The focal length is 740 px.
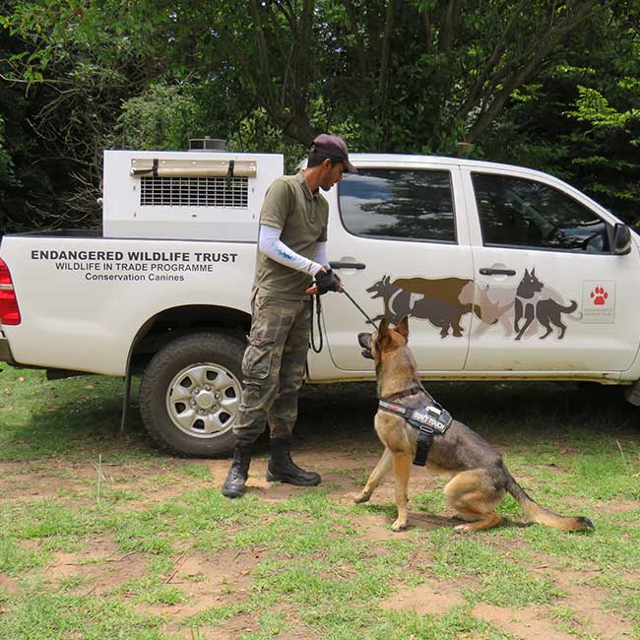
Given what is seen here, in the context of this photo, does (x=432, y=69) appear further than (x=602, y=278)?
Yes

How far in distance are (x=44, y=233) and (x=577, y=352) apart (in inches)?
148

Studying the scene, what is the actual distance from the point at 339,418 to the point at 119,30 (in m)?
3.57

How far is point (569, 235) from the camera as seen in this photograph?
5.24m

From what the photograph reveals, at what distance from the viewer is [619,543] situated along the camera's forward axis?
3.62 meters

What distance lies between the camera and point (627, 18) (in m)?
7.52

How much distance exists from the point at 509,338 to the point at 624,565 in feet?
6.33

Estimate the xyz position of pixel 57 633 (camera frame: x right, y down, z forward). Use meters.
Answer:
(-0.98, 1.17, 2.76)

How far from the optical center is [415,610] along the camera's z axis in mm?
2936

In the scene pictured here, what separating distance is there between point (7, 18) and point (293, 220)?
12.6 ft

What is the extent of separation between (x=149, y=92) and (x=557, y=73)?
640cm

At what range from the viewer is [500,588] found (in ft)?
10.3

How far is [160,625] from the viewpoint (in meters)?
2.82

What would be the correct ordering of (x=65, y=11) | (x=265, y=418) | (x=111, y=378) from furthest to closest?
1. (x=111, y=378)
2. (x=65, y=11)
3. (x=265, y=418)

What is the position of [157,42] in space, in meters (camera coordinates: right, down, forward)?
(-1.52, -2.59, 6.89)

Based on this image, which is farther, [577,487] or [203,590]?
[577,487]

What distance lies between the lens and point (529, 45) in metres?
6.98

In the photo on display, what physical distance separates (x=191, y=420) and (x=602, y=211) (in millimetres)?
3223

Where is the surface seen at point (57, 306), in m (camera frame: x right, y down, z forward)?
(-1.67, -0.08, 4.68)

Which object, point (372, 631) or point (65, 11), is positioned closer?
point (372, 631)

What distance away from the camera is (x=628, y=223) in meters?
9.47

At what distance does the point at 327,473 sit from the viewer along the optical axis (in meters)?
4.77

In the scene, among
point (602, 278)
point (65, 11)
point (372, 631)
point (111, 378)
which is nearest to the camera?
point (372, 631)
